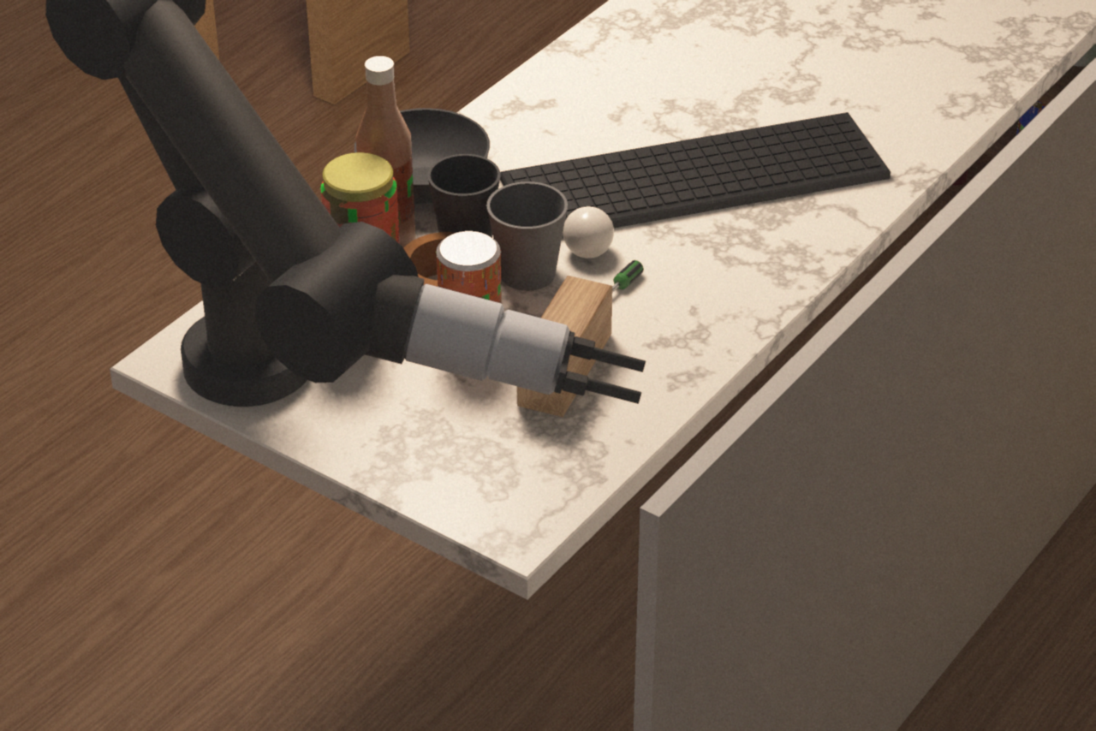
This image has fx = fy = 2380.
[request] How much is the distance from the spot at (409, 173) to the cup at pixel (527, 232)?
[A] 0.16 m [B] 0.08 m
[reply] [A] 0.16 m
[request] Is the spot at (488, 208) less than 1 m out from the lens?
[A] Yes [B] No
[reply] [B] No
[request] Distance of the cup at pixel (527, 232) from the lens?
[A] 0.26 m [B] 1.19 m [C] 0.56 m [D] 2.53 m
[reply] [D] 2.53 m
